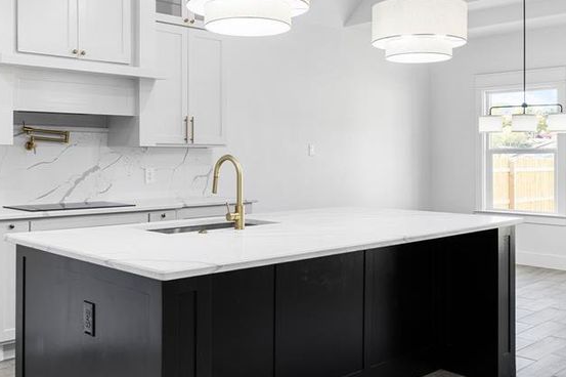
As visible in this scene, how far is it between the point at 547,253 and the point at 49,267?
575 cm

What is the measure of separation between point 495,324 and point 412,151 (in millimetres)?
4315

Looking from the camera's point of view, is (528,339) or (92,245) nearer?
(92,245)

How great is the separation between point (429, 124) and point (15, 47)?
522cm

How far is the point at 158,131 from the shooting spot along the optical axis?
4.60m

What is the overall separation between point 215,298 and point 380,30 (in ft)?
4.61

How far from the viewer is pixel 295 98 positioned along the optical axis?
605 centimetres

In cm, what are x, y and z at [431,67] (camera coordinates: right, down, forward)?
(178, -146, 777)

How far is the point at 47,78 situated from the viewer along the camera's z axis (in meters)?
4.02

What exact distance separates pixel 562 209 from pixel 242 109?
3.61 metres

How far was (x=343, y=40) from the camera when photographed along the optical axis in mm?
6464

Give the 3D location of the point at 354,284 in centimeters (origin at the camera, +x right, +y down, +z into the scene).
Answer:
(34, 45, 311)

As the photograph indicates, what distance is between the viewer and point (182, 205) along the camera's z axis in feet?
14.8

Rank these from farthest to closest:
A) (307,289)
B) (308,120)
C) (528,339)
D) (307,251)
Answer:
1. (308,120)
2. (528,339)
3. (307,289)
4. (307,251)

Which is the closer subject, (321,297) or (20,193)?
(321,297)

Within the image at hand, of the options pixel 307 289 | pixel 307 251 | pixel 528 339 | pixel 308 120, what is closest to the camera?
pixel 307 251

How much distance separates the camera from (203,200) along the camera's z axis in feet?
15.9

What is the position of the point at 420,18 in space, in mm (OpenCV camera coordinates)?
(602, -744, 2829)

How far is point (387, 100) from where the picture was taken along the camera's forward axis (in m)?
7.13

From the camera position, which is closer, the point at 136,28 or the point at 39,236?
the point at 39,236

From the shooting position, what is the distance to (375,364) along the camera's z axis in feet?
10.6

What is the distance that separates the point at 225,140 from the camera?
5050 mm

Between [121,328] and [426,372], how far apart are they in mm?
1960
